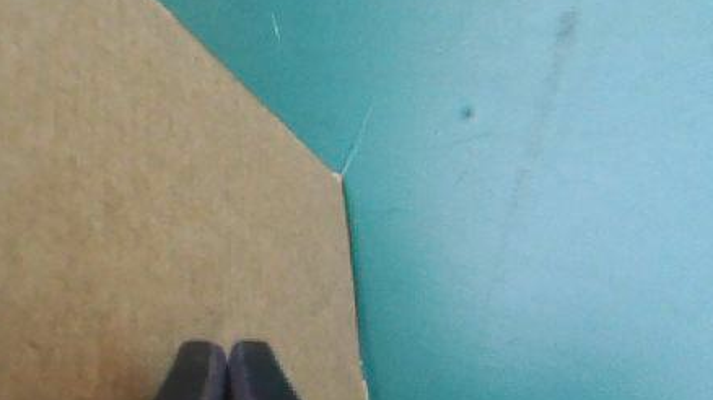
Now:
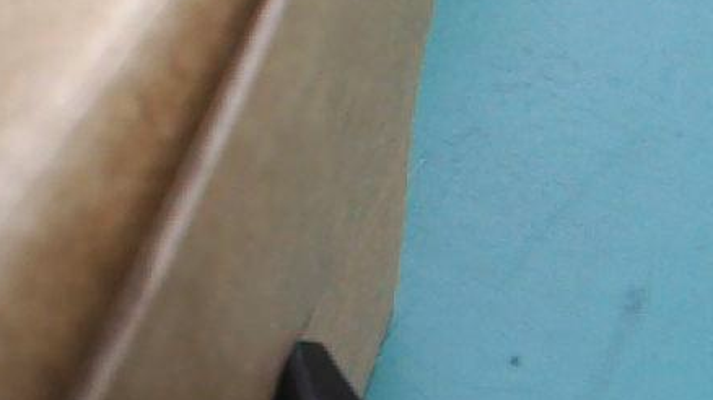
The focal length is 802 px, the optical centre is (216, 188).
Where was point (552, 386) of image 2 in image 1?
[504, 124]
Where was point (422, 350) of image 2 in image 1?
[389, 128]
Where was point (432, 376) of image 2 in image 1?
[401, 147]
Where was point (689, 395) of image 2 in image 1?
[628, 94]
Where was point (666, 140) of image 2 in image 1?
out of view
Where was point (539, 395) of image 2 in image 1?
[494, 135]
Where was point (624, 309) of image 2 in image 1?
[558, 36]
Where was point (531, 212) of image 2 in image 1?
out of view
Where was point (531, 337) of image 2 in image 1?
[479, 87]
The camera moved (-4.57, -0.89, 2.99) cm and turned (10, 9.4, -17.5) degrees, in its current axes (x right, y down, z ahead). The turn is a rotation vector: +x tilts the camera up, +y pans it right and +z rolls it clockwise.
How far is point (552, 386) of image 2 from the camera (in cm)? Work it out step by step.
Match in image 1: (504, 124)
Lens distortion: small
Without the rotation = (504, 124) rotated by (-10, -9.4, 17.5) degrees = (351, 329)
Shift in x = 351 − 552 = -201 px
Pixels from centre = 351 − 216 = 135 px
Depth = (focal length × move right − pixels from centre × move ahead) ÷ shift = (802 × (-4.57) − 135 × 2.99) ÷ (-201) = (-3665.14 − 403.65) ÷ (-201) = -4068.79 ÷ (-201) = 20.2 cm
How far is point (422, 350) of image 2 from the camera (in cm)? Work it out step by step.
Match in image 1: (389, 128)
Lens distortion: small
Without the rotation = (389, 128) rotated by (-10, -9.4, 17.5) degrees = (246, 301)
Shift in x = 246 − 422 = -176 px
Pixels from centre = 246 − 216 = 30 px
Depth = (focal length × move right − pixels from centre × move ahead) ÷ shift = (802 × (-4.57) − 30 × 2.99) ÷ (-176) = (-3665.14 − 89.7) ÷ (-176) = -3754.84 ÷ (-176) = 21.3 cm
